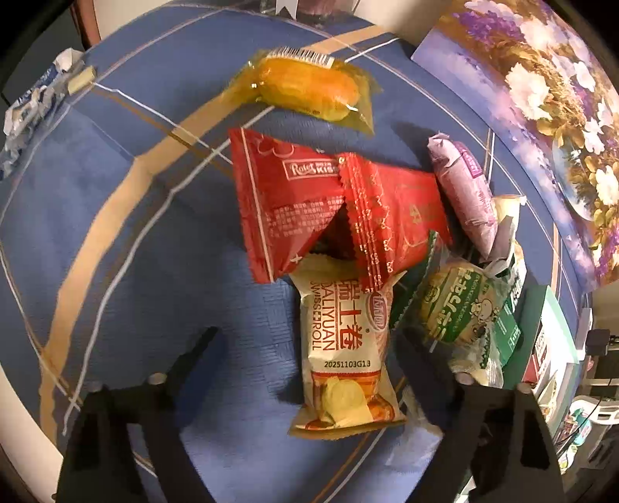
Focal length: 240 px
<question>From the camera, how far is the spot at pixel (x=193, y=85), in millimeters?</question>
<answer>I'd say 144 millimeters.</answer>
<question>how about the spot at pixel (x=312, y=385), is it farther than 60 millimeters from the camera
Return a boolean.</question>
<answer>true</answer>
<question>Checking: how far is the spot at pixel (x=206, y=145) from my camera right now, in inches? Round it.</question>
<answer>The camera is 5 inches from the spot at pixel (x=206, y=145).</answer>
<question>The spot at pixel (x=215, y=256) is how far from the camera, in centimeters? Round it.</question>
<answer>Roughly 13 centimeters from the viewpoint.</answer>
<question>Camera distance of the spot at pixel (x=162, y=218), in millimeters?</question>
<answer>Approximately 124 millimeters.</answer>
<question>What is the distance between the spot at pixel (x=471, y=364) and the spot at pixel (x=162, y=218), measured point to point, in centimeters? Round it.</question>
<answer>I get 21 centimeters.</answer>
